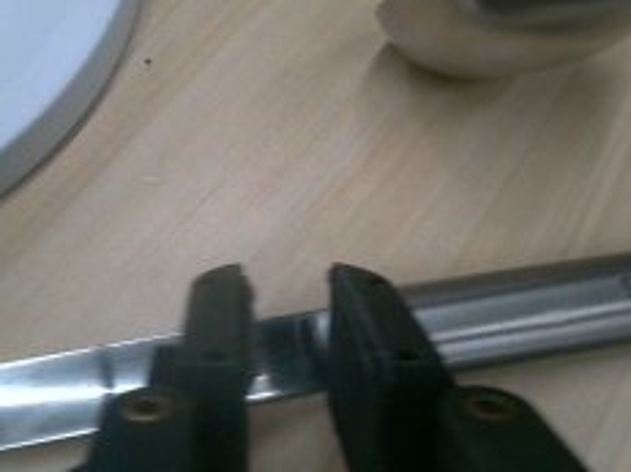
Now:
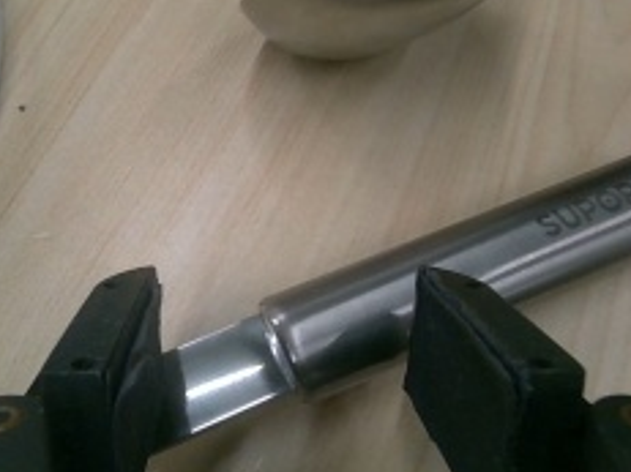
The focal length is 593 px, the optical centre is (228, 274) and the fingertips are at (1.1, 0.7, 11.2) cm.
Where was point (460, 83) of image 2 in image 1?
[557, 122]
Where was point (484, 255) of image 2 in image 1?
[558, 297]
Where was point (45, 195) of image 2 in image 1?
[156, 144]
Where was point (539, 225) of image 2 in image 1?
[621, 284]
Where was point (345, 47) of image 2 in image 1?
[467, 66]
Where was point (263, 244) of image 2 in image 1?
[349, 230]
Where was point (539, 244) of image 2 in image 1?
[612, 298]
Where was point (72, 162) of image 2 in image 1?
[185, 119]
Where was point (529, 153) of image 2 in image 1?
[610, 201]
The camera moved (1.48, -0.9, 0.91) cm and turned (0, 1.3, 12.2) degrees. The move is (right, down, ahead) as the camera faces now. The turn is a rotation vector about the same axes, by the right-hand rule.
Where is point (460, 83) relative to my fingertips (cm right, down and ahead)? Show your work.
Match in image 1: (557, 122)
Lens distortion: small
With the camera's turn undone = (557, 122) rotated by (0, -1.3, -12.2) degrees = (501, 60)
Disparity in x = 501 − 460 = 41 px
Pixels from centre = 501 − 228 = 273 px
Depth = (focal length × move right − pixels from centre × move ahead) / disparity = (593 × 1.48 − 273 × 0.91) / 41 = (877.64 − 248.43) / 41 = 629.21 / 41 = 15.3 cm
Right of the camera = (x − centre x) × depth / focal length = (460 − 228) × 15.3 / 593 = 6.0 cm
Down from the camera = (y − centre y) × depth / focal length = (83 − 274) × 15.3 / 593 = -4.9 cm
Offset = (right, down, depth) − fingertips = (6.0, -4.9, 15.3) − (1.1, 0.7, 11.2) = (4.9, -5.6, 4.1) cm
Is that point where the fingertips would close? no
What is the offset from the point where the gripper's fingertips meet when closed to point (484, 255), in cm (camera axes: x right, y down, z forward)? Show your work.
Match in image 1: (558, 297)
Lens distortion: small
With the camera's turn undone = (558, 297) rotated by (0, -1.3, -12.2) degrees = (538, 229)
Disparity in x = 538 − 484 = 54 px
Pixels from centre = 538 − 228 = 310 px
Depth = (focal length × move right − pixels from centre × move ahead) / disparity = (593 × 1.48 − 310 × 0.91) / 54 = (877.64 − 282.1) / 54 = 595.54 / 54 = 11.0 cm
Right of the camera = (x − centre x) × depth / focal length = (484 − 228) × 11.0 / 593 = 4.7 cm
Down from the camera = (y − centre y) × depth / focal length = (255 − 274) × 11.0 / 593 = -0.4 cm
Offset = (right, down, depth) − fingertips = (4.7, -0.4, 11.0) − (1.1, 0.7, 11.2) = (3.6, -1.1, -0.2) cm
Is that point where the fingertips would close? maybe
